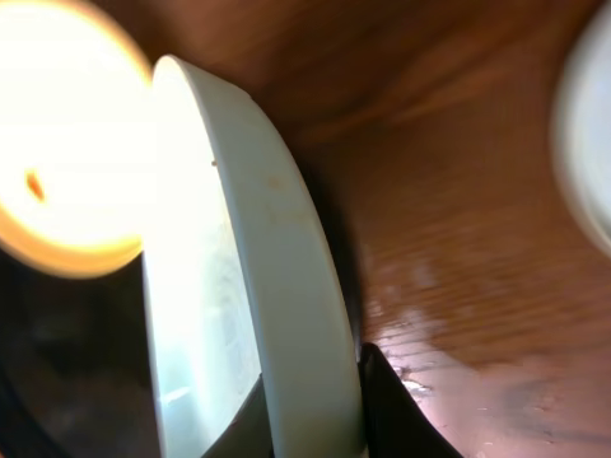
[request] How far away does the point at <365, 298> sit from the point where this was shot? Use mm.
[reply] Approximately 272 millimeters
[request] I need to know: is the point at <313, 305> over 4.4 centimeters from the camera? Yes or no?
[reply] Yes
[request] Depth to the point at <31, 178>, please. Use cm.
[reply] Approximately 31.1 centimeters
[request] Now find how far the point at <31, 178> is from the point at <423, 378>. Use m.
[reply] Approximately 0.316 meters
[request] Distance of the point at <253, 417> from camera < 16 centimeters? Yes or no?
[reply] Yes
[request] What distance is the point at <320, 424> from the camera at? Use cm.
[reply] Approximately 6.9 centimeters
